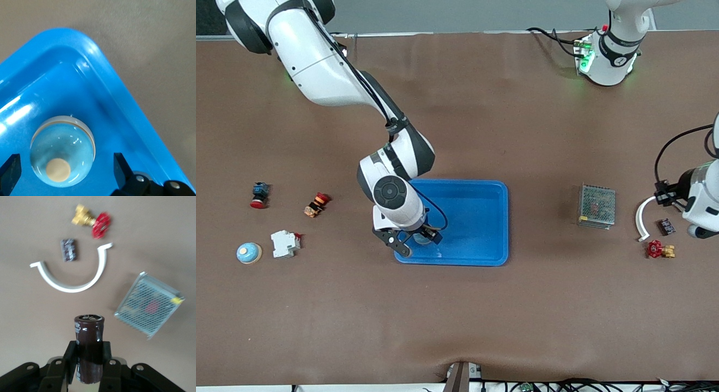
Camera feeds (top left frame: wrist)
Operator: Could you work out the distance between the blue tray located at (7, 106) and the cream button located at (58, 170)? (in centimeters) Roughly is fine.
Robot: Roughly 8 cm
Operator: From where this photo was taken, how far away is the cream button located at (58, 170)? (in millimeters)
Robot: Roughly 125 mm
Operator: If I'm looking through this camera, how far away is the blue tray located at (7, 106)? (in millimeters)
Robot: Roughly 160 mm
